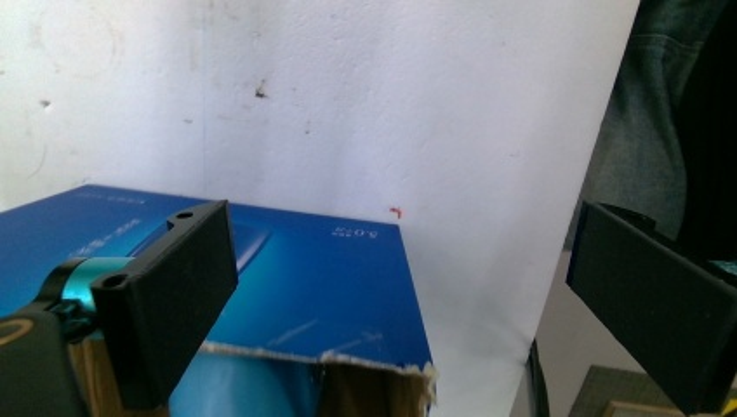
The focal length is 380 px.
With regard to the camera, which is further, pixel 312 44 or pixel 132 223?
pixel 312 44

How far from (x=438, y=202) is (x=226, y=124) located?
17.3 cm

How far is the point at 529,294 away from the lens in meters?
0.33

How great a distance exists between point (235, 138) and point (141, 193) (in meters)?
0.08

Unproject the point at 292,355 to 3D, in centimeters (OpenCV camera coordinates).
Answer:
(-3.0, 5.9, 15.1)

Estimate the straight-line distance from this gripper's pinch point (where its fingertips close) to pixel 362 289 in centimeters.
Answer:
10.0

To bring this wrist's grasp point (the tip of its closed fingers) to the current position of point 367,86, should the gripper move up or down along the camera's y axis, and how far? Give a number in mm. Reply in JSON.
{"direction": "up", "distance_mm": 97}

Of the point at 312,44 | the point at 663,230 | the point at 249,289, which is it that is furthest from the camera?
the point at 663,230

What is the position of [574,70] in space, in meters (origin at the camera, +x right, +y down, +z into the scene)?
(0.151, -0.102, 0.275)

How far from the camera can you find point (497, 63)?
0.890 feet

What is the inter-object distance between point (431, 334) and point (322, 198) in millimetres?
159

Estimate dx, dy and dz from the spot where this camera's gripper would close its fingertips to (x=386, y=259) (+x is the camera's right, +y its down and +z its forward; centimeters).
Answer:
(0.2, 2.5, 12.9)

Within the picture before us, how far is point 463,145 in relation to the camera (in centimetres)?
28.9

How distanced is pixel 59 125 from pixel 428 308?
12.69 inches

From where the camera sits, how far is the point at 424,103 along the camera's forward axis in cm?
27.9

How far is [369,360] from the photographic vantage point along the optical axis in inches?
6.05

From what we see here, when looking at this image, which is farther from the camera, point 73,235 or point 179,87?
point 179,87

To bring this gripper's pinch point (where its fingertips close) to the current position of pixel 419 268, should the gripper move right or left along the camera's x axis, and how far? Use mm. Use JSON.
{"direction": "right", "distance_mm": 34}

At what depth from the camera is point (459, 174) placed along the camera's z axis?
296 millimetres

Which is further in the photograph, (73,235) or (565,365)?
(565,365)

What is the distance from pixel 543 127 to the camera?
0.942ft

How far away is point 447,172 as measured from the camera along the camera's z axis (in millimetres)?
295

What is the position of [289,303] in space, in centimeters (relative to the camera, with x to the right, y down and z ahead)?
(-3.9, 4.6, 18.4)

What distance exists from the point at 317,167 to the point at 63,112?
188 millimetres

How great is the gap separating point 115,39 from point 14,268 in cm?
16.7

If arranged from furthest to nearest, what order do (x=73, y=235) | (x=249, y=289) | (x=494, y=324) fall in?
(x=494, y=324)
(x=73, y=235)
(x=249, y=289)

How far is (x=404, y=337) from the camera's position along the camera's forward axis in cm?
17.1
